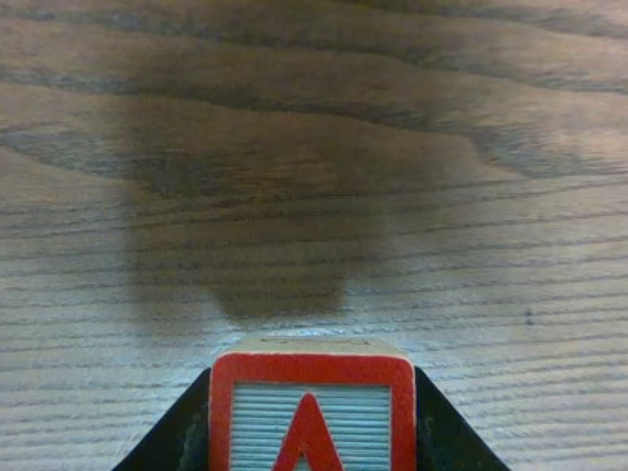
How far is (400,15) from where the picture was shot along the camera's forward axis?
0.114m

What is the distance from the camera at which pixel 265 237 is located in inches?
4.68

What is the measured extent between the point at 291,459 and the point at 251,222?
57 millimetres

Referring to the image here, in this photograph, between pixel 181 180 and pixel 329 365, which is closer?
pixel 329 365

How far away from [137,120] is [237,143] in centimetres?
2.3

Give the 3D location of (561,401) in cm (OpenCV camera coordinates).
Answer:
(6.6, 4.5, 13.5)

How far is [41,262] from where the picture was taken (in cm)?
11.4

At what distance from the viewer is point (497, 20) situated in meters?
0.117

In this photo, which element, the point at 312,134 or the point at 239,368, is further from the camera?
the point at 312,134

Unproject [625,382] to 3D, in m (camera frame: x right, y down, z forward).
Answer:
(0.084, 0.040, 0.136)

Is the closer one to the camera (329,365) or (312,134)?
(329,365)

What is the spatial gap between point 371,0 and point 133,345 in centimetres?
10.0

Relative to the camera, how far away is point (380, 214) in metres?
0.121

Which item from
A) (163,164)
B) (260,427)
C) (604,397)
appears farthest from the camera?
(604,397)

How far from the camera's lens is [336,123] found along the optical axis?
117 millimetres

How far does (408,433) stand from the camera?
7.3cm

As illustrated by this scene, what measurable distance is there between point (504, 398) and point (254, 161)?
0.295 ft

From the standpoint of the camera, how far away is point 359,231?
0.121m

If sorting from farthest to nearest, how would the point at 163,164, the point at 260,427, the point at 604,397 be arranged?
1. the point at 604,397
2. the point at 163,164
3. the point at 260,427

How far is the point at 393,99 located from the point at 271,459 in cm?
8.2

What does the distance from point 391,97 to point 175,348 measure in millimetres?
80

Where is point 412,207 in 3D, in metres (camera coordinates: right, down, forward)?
(0.024, -0.007, 0.122)

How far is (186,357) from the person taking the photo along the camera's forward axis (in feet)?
0.399
